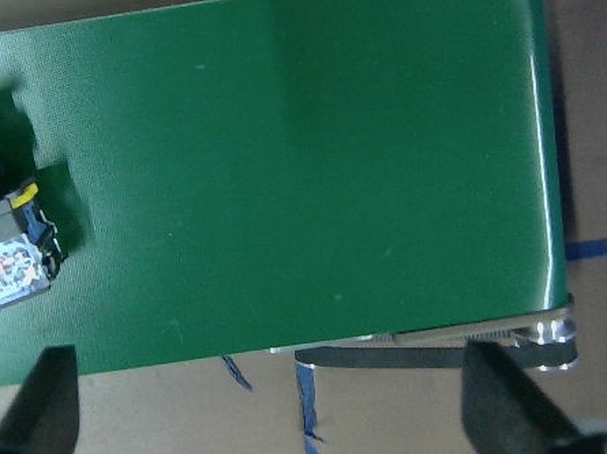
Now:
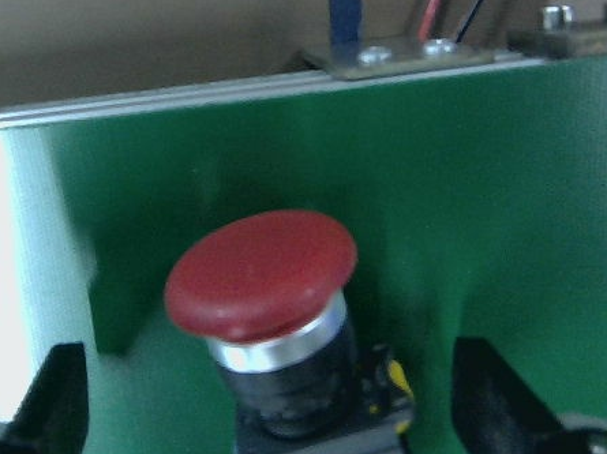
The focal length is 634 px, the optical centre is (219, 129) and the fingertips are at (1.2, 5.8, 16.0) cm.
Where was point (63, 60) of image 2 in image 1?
[82, 14]
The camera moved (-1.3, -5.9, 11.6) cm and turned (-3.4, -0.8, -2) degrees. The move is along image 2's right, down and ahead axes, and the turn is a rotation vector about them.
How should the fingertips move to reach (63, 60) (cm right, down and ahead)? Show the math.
In image 1: (82, 14)
Lens distortion: small
Corrected for the turn = (82, 14) rotated by (3.4, 0.8, 2) degrees = (94, -30)
Parallax in y = -30 - 60 = -90 px
Pixels from centre = -30 - 129 = -159 px
Depth = (focal length × move down - pixels from centre × move ahead) / parallax = (634 × (-5.9) - (-159) × 11.6) / (-90) = (-3740.6 - (-1844.4)) / (-90) = -1896.2 / (-90) = 21.1 cm
Right of the camera = (x - centre x) × depth / focal length = (63 - 219) × 21.1 / 634 = -5.2 cm
Down from the camera = (y - centre y) × depth / focal length = (60 - 129) × 21.1 / 634 = -2.3 cm
From the fingertips = (right, down, depth) - fingertips = (-5.2, -2.3, 21.1) - (1.2, 5.8, 16.0) = (-6.4, -8.1, 5.1) cm
Would the fingertips close on that exact spot? no
